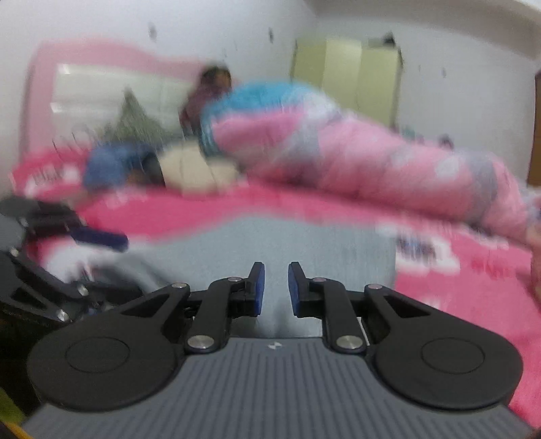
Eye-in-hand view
Query: Depth to the grey garment seen at (304, 243), please.
Result: 27 centimeters
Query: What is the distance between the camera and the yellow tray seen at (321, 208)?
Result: I'd need a view that shows the yellow tray, and this one doesn't.
